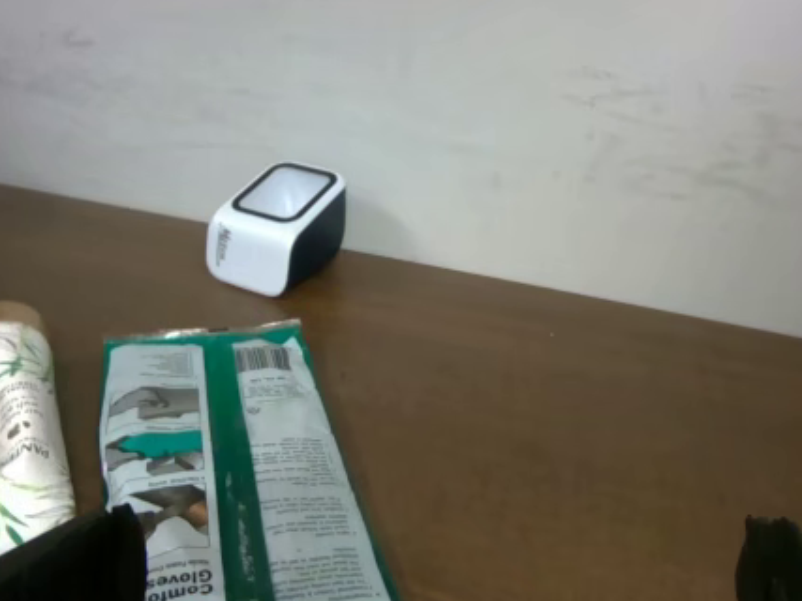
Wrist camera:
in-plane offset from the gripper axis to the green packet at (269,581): Left 70mm / down 145mm
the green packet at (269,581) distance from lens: 270mm
